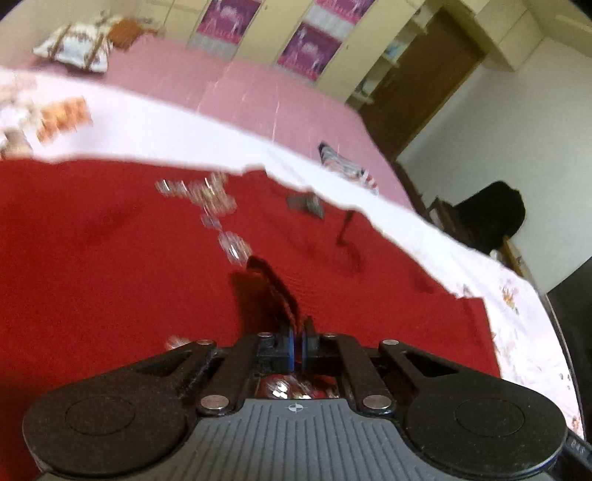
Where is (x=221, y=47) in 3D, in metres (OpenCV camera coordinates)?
(-0.608, -1.719, 1.752)

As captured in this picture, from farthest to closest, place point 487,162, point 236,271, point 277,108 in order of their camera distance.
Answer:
point 487,162 → point 277,108 → point 236,271

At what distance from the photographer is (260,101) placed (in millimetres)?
1006

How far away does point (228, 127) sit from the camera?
30.6 cm

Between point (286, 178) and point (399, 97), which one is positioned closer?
point (286, 178)

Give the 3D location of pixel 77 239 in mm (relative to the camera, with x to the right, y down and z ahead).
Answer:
(-133, -11, 130)

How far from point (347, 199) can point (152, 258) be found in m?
0.252

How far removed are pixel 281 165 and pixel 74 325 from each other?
26.4 cm

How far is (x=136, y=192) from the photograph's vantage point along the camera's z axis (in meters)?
0.176

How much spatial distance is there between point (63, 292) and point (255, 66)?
175.8 centimetres

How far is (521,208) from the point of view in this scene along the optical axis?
168.0 centimetres

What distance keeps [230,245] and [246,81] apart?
49.08 inches

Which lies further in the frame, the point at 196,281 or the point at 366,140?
the point at 366,140

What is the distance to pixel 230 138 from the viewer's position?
0.293 m

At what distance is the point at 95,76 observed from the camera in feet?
2.294

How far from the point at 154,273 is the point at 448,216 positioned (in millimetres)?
2300

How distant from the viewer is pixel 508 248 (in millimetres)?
1555

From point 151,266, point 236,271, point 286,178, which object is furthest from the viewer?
point 286,178

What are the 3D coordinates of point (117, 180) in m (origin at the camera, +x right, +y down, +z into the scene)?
(-0.134, -0.058, 0.172)

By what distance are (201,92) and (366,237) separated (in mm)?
1036

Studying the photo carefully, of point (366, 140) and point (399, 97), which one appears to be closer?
point (366, 140)

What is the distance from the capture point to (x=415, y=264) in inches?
10.97

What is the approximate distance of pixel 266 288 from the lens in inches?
7.02
